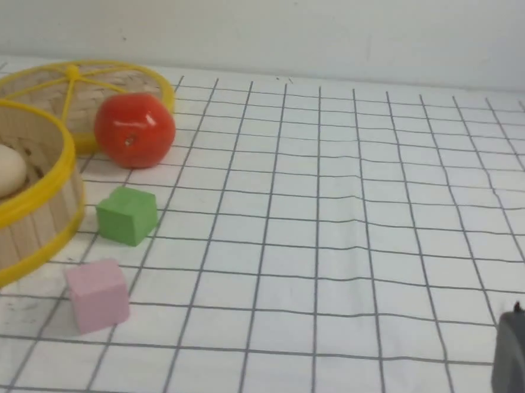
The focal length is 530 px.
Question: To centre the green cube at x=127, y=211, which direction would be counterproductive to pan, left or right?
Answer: Right

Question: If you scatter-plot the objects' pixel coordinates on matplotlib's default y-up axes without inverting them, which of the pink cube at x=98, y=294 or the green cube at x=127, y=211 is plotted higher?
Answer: The pink cube

